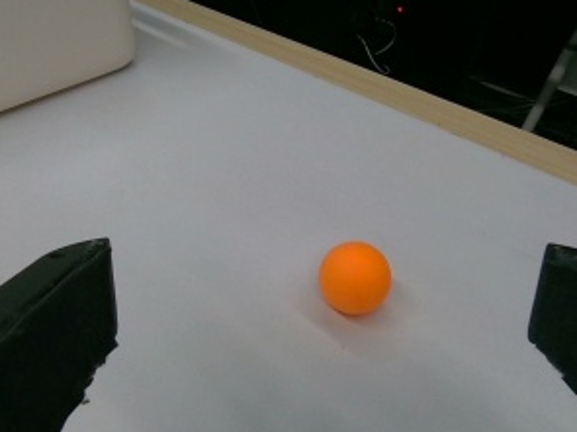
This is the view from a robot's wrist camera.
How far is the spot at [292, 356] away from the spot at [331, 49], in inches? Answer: 57.7 in
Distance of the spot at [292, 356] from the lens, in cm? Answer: 21.6 cm
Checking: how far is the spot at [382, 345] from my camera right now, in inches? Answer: 8.8 in
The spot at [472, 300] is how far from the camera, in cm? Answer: 24.8 cm
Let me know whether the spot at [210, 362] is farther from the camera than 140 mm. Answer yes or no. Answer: Yes
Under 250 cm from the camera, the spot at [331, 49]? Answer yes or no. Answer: Yes
